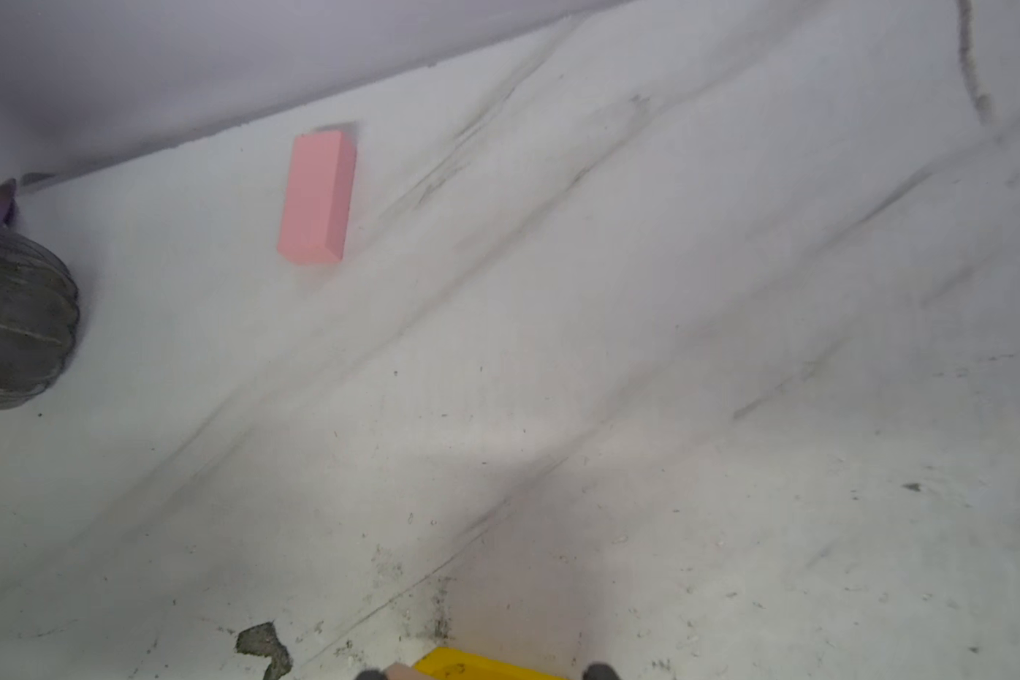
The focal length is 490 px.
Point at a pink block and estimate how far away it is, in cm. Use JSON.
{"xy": [324, 152], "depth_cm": 24.9}
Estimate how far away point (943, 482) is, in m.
0.165
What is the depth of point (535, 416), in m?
0.210
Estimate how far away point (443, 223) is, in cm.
23.9
